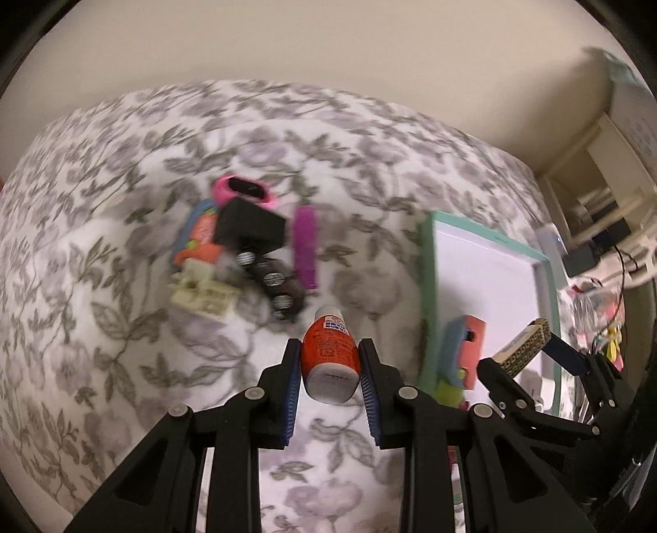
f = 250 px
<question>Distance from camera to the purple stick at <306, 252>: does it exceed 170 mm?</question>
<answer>yes</answer>
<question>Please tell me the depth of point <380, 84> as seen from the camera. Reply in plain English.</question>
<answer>324 mm, roughly.</answer>
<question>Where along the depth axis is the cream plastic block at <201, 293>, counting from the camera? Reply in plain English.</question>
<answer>Somewhere near 157 mm.</answer>
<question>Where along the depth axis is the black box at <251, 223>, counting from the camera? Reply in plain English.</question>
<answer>It's about 172 mm away.</answer>
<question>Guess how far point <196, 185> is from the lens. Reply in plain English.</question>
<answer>225 mm.</answer>
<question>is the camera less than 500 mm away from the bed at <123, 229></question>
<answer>yes</answer>
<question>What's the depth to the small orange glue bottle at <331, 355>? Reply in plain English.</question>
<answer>The depth is 98 mm.</answer>
